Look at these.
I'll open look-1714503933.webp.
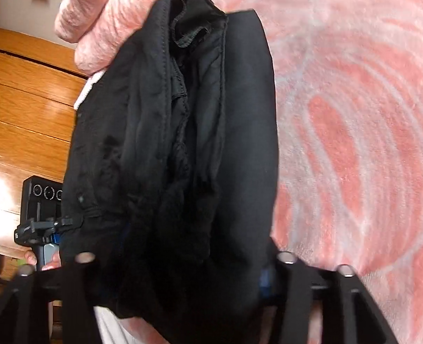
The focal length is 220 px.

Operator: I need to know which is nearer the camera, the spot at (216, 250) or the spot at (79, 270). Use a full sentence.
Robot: In the comparison between the spot at (216, 250) and the spot at (79, 270), the closer to the camera is the spot at (79, 270).
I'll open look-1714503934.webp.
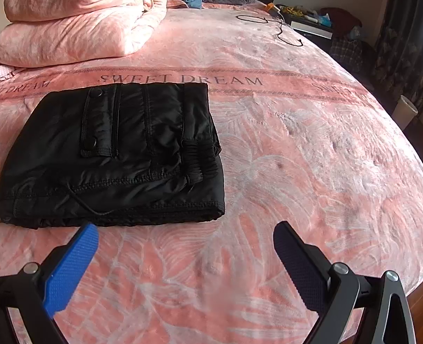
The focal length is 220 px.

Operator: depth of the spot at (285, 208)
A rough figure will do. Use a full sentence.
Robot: Relative to the camera, the spot at (285, 208) sits at a depth of 294 mm.
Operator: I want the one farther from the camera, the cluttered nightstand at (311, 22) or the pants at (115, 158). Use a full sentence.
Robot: Seen from the camera, of the cluttered nightstand at (311, 22) and the pants at (115, 158) the further one is the cluttered nightstand.
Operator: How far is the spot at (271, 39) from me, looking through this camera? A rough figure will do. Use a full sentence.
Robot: The spot at (271, 39) has a depth from the camera of 762 mm.
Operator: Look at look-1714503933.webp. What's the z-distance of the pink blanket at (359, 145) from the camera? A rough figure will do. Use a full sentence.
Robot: The pink blanket at (359, 145) has a depth from the camera of 85 mm.
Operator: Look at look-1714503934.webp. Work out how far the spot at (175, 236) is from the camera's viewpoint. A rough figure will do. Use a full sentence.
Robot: The spot at (175, 236) lies at roughly 255 mm from the camera.
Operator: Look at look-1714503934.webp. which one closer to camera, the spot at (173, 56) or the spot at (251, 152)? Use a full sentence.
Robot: Of the spot at (173, 56) and the spot at (251, 152), nearest the camera position is the spot at (251, 152).
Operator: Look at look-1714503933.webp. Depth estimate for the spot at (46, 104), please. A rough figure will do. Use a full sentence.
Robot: The distance between the lens and the spot at (46, 104) is 1572 mm.
